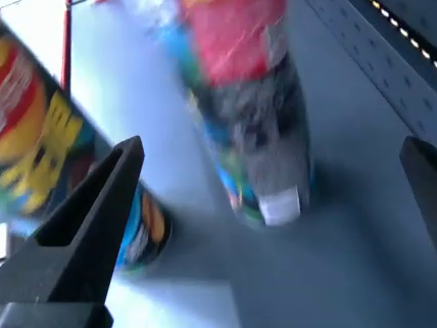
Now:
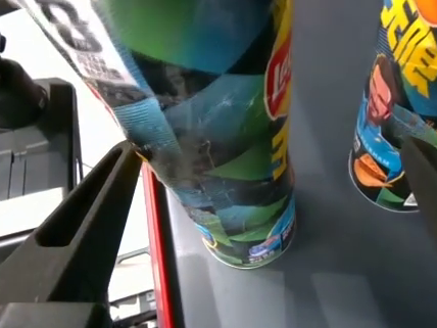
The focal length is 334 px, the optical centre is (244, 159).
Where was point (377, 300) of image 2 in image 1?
[240, 310]
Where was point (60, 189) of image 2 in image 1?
[4, 225]
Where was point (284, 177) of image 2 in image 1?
hidden
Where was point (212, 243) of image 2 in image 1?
hidden
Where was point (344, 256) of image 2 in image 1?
[217, 271]
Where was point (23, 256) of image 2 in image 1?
on the gripper
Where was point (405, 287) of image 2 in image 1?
[266, 296]
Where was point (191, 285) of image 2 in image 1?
hidden
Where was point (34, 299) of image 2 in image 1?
on the gripper
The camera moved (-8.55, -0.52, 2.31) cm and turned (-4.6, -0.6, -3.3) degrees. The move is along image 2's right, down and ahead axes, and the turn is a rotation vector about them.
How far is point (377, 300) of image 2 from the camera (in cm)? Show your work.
Match in image 1: (240, 310)
Lens distortion: small
Without the rotation = (240, 310) rotated by (4.6, 0.6, 3.3) degrees = (236, 278)
Shift in x = 236 - 377 = -141 px
Pixels from centre = 236 - 244 = -8 px
Depth = (focal length * move right - pixels from centre * move ahead) / shift = (334 * (-8.55) - (-8) * 2.31) / (-141) = (-2855.7 - (-18.48)) / (-141) = -2837.22 / (-141) = 20.1 cm
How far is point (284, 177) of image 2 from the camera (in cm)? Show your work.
Match in image 1: hidden, so can't triangulate
Estimated depth ≈ 14.3 cm
